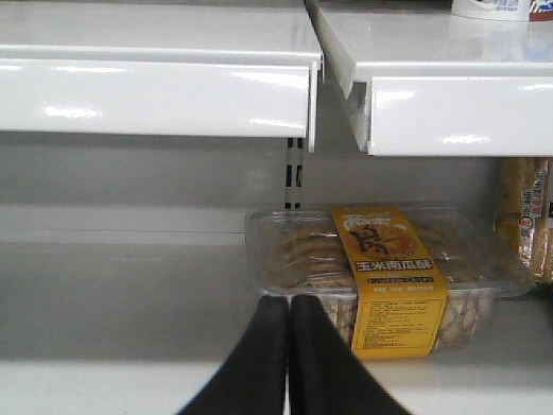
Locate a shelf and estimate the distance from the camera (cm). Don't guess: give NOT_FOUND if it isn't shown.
<109, 391>, 44.1 centimetres
